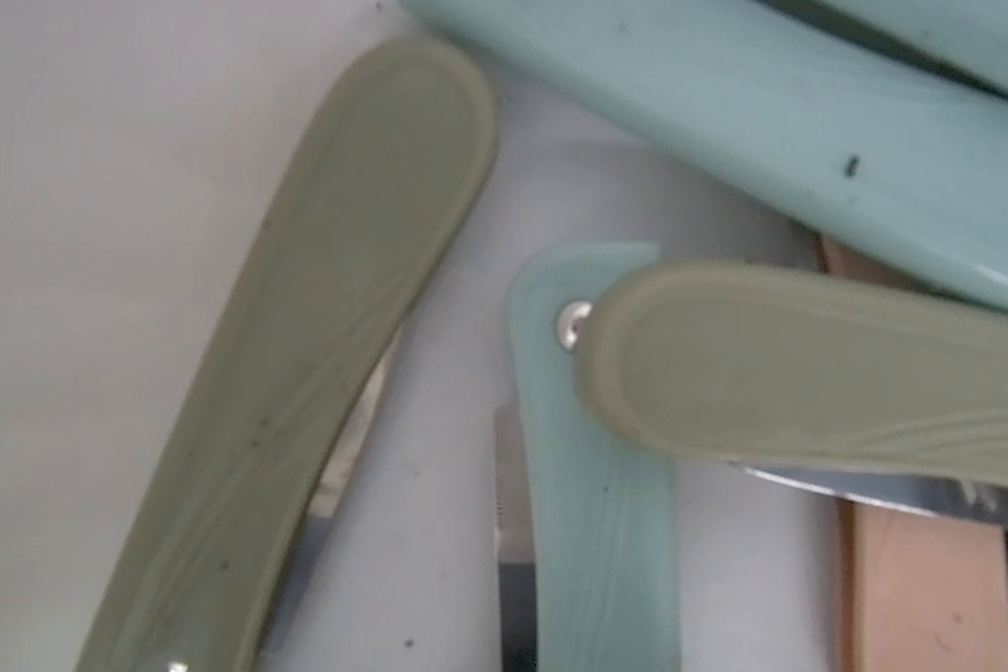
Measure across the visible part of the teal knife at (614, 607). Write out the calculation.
Actual size ≈ 1.7 cm
Edges: (537, 609), (678, 607)
Apparent size = sqrt((678 - 537)^2 + (609 - 607)^2) = 141 px
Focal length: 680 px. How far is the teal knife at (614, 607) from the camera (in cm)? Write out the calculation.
Depth = focal length * actual size / apparent size = 680 * 1.7 / 141 = 8.2 cm
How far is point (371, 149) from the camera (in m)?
0.082
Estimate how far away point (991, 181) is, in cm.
7.9
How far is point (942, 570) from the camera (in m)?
0.089
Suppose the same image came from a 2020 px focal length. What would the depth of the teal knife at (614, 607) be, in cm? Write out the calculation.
Depth = focal length * actual size / apparent size = 2020 * 1.7 / 141 = 24.4 cm
